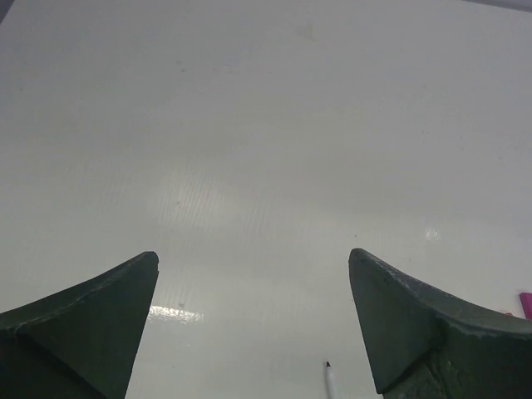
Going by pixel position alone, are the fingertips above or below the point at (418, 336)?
above
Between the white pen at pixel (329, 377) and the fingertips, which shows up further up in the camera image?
the fingertips
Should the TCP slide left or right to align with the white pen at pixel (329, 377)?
right
